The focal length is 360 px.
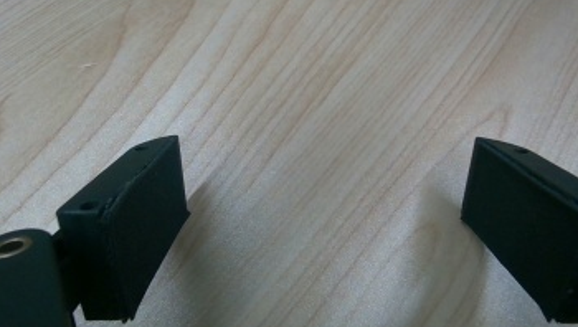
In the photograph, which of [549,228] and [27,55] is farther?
[27,55]

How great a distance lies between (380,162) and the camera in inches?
4.25

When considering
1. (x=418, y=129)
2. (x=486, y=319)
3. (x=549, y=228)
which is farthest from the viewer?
(x=418, y=129)

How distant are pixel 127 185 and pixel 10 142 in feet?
0.245

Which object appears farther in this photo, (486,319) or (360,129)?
(360,129)

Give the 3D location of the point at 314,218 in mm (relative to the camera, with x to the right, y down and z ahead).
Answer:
(7, 15, 101)

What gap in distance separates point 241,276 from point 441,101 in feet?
0.272

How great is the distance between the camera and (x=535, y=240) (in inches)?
2.75

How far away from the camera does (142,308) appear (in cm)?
9.3

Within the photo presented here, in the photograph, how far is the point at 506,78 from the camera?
0.394ft

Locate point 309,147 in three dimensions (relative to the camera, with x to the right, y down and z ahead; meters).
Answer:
(0.006, -0.005, 0.110)

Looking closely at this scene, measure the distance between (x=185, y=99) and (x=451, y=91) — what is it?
8.9cm

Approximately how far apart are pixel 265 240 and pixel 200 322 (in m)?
0.026

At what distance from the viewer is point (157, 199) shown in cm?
7.7

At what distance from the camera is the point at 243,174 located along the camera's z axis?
0.107 m

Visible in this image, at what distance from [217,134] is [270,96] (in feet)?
0.071

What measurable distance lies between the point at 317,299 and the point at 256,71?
75 mm

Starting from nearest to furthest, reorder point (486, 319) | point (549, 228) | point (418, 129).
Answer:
point (549, 228) < point (486, 319) < point (418, 129)

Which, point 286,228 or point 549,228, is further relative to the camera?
point 286,228

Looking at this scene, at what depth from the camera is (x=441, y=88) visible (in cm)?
11.9

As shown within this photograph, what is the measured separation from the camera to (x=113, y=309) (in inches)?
2.61

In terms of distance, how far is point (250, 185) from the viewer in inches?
4.16

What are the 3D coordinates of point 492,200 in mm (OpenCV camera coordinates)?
(46, 8, 81)
